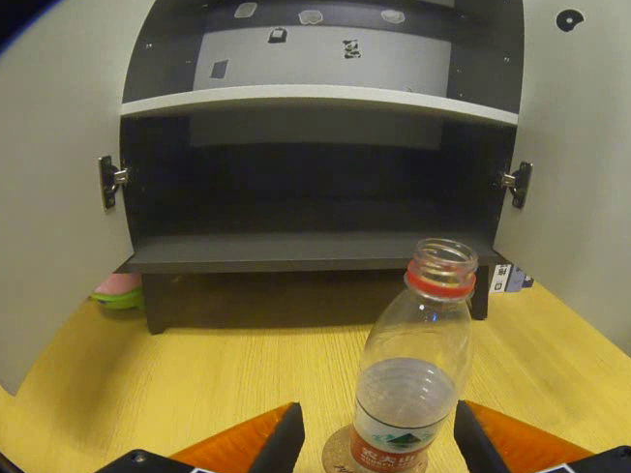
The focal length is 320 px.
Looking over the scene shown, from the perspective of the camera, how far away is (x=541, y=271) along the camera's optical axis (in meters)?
0.265

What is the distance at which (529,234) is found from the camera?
0.943ft

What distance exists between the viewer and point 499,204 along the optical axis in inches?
13.71

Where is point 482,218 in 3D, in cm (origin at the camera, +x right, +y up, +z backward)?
(23.5, 3.4, -39.4)

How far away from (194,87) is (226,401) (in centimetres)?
59.3

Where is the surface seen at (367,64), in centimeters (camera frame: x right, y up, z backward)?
(8.0, 38.6, -51.6)

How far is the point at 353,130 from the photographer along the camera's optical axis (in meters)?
0.530

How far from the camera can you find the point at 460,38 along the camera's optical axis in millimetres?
444

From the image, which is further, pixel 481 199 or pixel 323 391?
pixel 481 199

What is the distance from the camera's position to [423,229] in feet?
1.442

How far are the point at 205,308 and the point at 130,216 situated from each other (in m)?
0.188

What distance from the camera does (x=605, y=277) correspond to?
6.83 inches

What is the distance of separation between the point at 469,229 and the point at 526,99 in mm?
239

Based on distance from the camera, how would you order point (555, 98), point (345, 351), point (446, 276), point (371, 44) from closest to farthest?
point (446, 276), point (555, 98), point (345, 351), point (371, 44)

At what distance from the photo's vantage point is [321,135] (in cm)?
53.5

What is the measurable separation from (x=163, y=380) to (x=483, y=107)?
0.512 m

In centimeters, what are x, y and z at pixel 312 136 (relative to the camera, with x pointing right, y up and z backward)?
(-1.2, 20.4, -53.5)

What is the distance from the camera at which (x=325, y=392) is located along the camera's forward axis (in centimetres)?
29.1

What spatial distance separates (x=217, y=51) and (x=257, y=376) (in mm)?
630

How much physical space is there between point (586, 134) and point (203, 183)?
0.587 m

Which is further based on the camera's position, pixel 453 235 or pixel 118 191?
pixel 453 235

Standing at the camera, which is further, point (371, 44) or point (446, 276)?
point (371, 44)

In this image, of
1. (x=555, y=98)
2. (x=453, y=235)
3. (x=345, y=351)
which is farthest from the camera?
(x=453, y=235)
